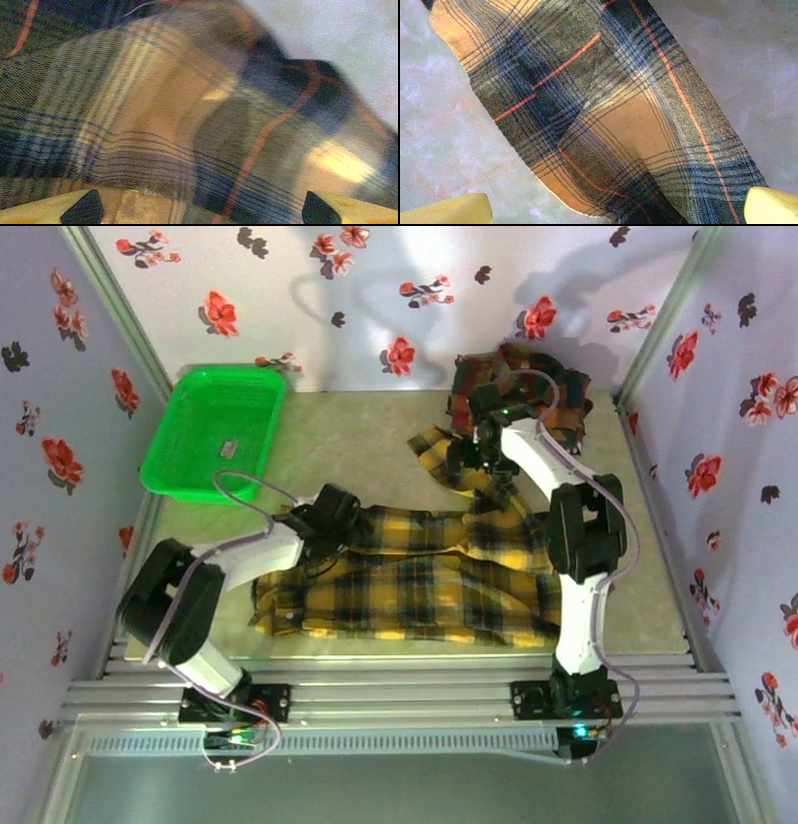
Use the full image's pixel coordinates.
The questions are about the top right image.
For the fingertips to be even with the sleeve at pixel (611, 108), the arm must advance 0.070 m.
